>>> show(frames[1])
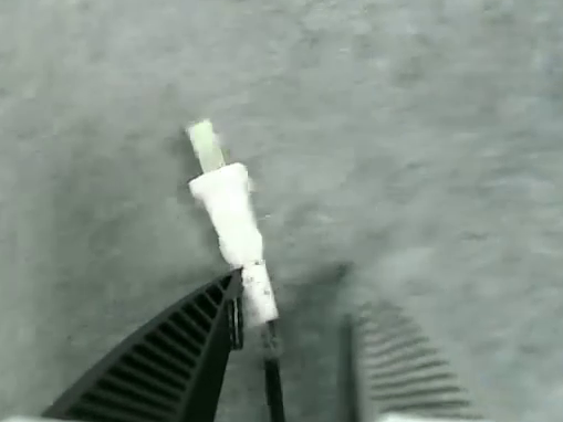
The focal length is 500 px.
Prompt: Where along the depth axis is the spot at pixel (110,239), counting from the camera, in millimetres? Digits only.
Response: 114

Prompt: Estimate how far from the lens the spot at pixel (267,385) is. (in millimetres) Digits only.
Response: 99

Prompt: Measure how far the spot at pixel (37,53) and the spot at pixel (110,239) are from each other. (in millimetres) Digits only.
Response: 55

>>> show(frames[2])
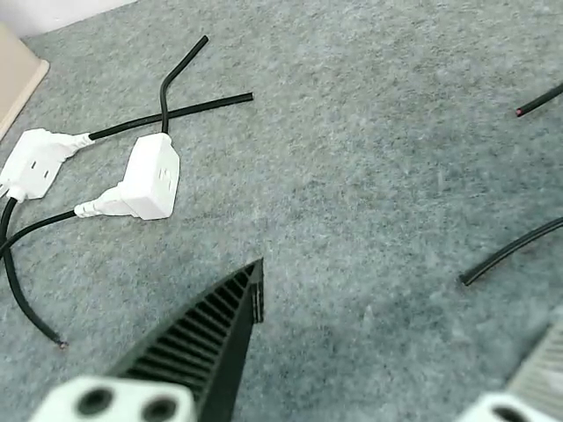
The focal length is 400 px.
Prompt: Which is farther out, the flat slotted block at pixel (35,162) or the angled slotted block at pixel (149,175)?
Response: flat slotted block

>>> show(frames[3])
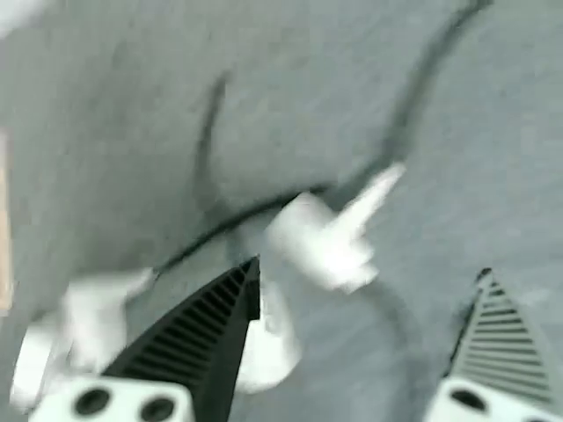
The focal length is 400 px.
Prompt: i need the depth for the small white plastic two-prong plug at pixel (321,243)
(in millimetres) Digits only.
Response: 195

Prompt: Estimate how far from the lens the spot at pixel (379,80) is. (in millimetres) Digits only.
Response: 209

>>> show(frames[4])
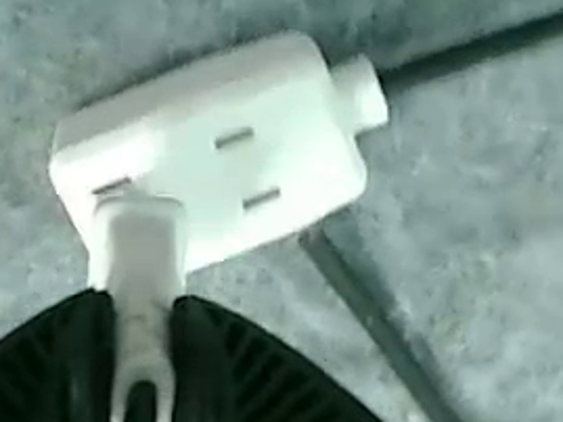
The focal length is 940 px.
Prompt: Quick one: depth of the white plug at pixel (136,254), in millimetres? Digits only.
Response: 137

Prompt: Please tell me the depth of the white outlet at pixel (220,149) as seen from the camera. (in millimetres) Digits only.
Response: 152

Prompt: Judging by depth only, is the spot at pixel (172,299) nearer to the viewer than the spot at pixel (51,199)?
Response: Yes.

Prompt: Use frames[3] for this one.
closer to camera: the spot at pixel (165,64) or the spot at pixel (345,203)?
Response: spot at pixel (345,203)

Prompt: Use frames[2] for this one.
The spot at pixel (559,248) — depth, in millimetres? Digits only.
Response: 158

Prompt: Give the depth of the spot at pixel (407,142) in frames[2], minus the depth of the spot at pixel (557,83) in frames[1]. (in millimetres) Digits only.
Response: 120

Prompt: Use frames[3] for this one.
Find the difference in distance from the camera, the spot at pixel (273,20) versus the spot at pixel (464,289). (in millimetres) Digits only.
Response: 32

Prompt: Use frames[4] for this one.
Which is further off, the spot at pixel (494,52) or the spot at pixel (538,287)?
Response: spot at pixel (538,287)

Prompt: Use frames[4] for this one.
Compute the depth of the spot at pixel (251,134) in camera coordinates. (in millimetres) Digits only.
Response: 152

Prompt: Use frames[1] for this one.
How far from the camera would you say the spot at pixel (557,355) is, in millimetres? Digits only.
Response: 84

